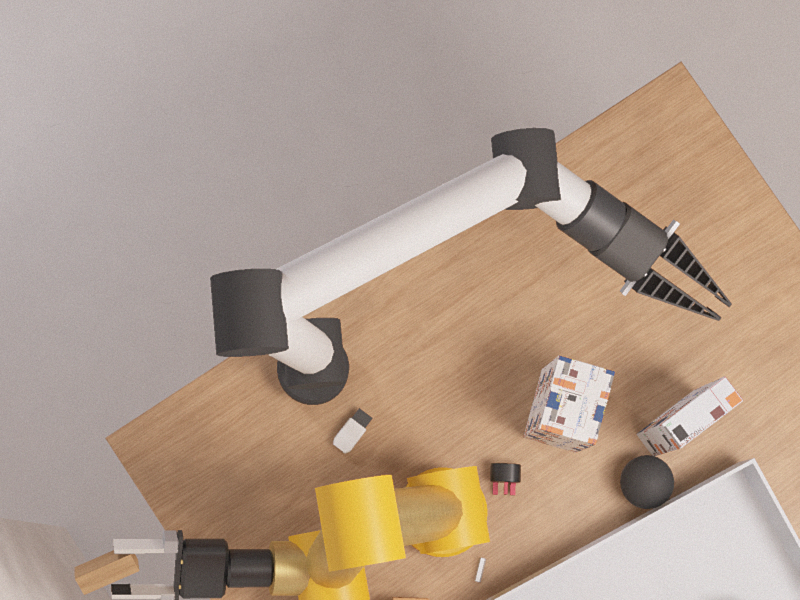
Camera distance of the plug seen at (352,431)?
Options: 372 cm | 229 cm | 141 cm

229 cm

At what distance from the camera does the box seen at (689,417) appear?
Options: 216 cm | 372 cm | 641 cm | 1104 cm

216 cm

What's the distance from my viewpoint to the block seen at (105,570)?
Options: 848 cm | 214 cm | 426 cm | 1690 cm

214 cm

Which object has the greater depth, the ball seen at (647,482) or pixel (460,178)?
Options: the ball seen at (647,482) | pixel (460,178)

the ball seen at (647,482)

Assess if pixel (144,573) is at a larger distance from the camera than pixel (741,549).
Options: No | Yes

Yes

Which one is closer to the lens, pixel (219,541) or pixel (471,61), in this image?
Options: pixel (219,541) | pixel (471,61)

pixel (219,541)

